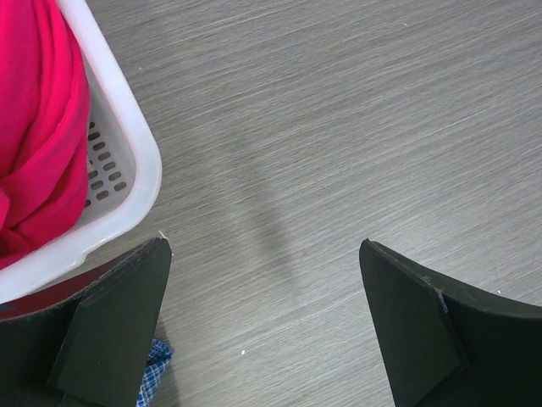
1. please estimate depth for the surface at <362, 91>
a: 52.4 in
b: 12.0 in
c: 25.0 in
b
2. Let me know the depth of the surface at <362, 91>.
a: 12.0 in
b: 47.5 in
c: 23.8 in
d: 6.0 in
a
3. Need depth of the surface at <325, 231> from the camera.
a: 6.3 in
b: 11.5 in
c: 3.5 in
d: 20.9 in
b
